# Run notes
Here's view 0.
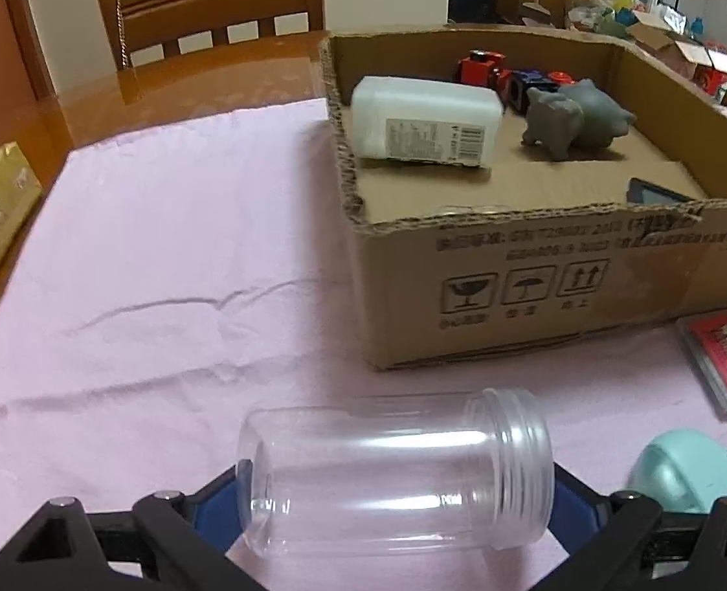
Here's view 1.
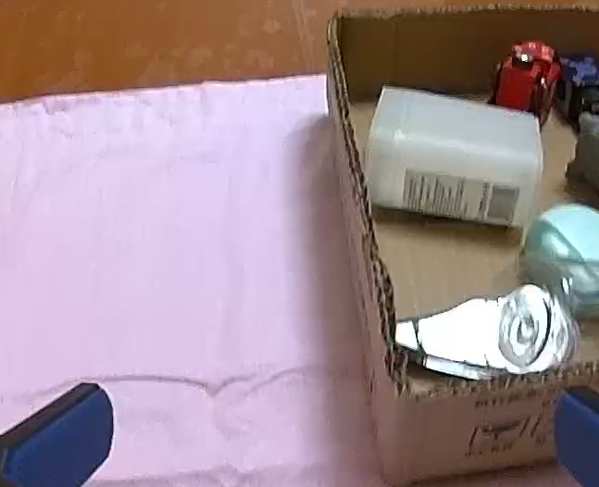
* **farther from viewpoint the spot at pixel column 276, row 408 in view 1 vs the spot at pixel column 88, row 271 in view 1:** spot at pixel column 88, row 271 in view 1
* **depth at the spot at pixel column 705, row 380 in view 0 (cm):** 18.6
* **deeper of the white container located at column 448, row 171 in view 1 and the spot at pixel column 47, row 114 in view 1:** spot at pixel column 47, row 114 in view 1
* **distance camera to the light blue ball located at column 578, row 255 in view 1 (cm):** 28.8
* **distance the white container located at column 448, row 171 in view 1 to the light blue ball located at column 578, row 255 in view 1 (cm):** 7.0
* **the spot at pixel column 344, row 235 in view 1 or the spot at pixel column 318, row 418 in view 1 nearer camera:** spot at pixel column 318, row 418 in view 1
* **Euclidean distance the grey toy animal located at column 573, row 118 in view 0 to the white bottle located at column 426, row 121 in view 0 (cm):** 9.9
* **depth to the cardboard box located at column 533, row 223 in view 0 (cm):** 15.0
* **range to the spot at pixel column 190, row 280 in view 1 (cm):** 33.3
